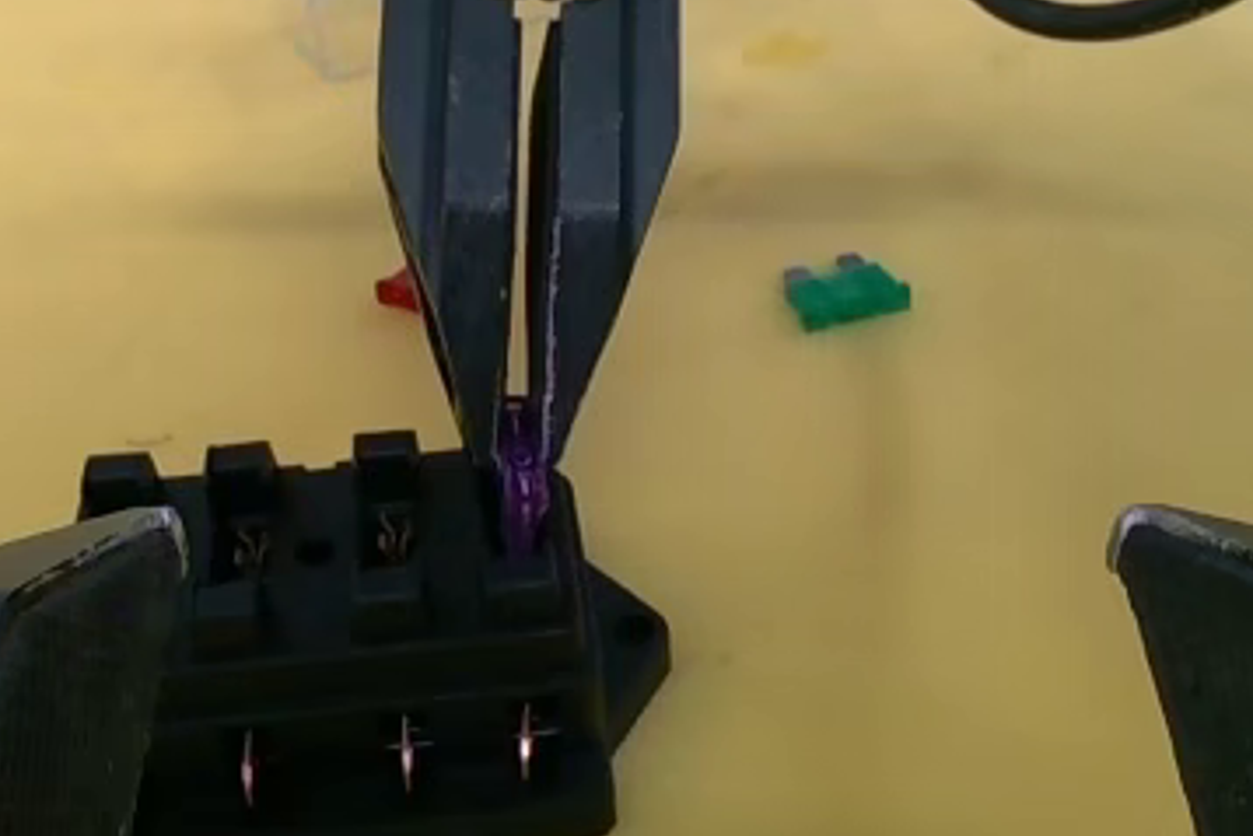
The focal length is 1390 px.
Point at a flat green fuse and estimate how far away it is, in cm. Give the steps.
Pixel: (845, 292)
Edges: (788, 304), (897, 278)
Apparent span = √((897 − 788)² + (304 − 278)²) = 112 px
Physical span ≈ 1.9 cm
Distance from the camera = focal length × physical span / apparent span = 1390 × 1.9 / 112 = 23.6 cm
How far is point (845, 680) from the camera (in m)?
0.168
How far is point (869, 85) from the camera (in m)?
0.286
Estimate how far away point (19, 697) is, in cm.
7.3
